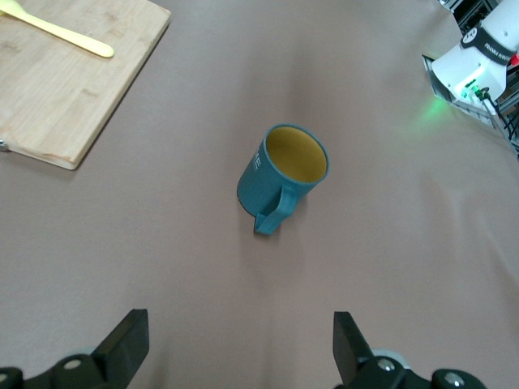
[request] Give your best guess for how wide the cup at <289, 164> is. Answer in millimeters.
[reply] 71 mm.
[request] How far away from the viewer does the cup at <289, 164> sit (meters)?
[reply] 0.395 m.
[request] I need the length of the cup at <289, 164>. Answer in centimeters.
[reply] 12.1 cm.
